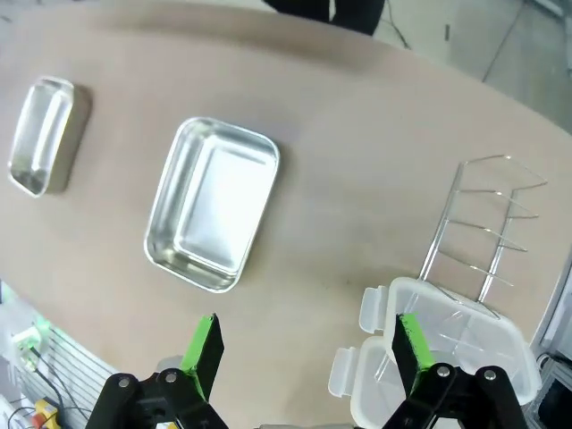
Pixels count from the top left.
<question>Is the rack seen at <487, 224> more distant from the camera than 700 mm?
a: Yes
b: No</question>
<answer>b</answer>
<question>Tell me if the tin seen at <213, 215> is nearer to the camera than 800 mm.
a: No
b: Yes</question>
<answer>b</answer>
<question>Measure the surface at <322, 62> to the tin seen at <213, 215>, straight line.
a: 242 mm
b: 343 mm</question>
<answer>a</answer>
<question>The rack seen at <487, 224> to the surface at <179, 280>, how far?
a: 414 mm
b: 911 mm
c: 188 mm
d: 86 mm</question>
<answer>a</answer>
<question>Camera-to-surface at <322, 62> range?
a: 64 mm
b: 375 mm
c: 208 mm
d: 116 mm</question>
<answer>b</answer>
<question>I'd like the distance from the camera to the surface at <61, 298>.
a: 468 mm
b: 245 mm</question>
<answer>a</answer>
